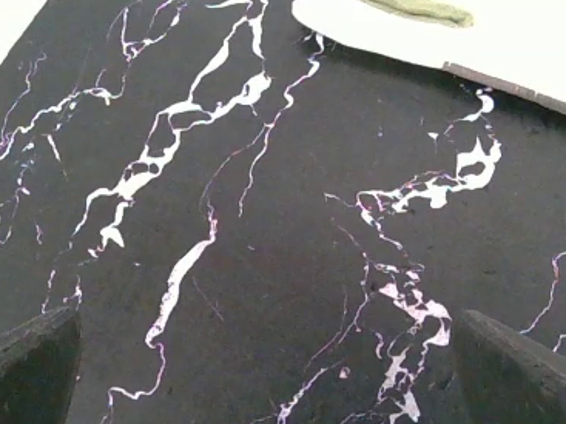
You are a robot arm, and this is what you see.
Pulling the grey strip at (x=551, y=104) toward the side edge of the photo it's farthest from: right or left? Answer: Left
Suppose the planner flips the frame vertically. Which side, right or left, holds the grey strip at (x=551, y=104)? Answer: Right
